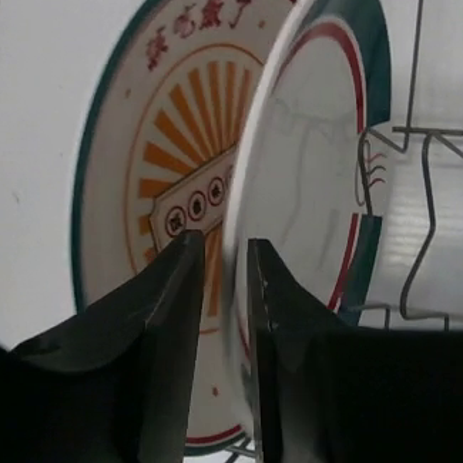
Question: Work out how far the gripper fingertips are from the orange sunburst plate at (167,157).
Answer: 66 mm

